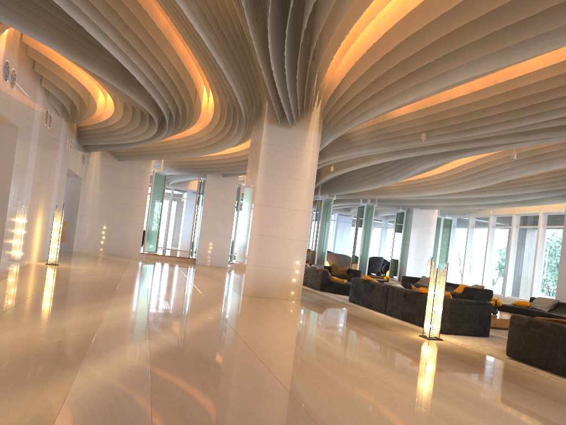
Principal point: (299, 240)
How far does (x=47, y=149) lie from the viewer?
1124 centimetres

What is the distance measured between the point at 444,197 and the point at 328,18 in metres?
11.7

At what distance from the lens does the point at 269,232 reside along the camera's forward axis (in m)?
10.1

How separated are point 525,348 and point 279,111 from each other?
602 cm

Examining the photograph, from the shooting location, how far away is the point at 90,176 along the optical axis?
1812 cm

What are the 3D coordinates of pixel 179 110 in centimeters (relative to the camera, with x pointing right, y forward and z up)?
(-257, 1049, 278)

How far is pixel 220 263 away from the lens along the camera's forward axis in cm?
1933

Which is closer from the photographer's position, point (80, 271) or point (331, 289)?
point (80, 271)

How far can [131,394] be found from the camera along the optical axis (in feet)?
10.5

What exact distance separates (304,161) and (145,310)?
5.01 meters

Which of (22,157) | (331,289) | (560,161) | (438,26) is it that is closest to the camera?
(438,26)

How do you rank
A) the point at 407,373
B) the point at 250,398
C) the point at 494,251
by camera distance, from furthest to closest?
1. the point at 494,251
2. the point at 407,373
3. the point at 250,398

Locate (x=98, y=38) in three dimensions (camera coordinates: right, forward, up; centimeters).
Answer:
(-269, 656, 270)

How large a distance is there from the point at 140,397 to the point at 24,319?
8.68ft

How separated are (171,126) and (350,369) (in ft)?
31.8

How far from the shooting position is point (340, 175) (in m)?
18.3

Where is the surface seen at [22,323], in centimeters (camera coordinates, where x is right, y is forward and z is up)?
(-276, 488, -82)

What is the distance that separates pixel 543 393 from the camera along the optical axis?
184 inches

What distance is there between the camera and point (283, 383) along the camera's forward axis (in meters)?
3.90

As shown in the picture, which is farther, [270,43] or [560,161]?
[560,161]

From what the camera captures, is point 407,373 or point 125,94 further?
point 125,94

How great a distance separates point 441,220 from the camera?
75.0 feet

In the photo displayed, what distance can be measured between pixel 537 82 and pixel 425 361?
4.48m
